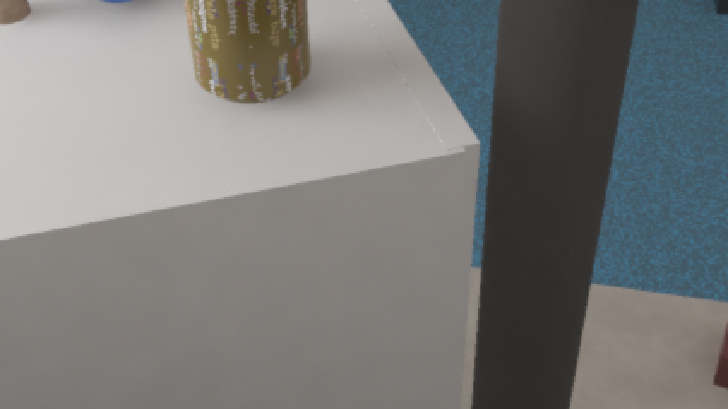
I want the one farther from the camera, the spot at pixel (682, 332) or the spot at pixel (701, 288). The spot at pixel (701, 288)
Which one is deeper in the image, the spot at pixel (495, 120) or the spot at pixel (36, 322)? The spot at pixel (495, 120)
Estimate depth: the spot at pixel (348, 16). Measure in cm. Approx. 55.7 cm
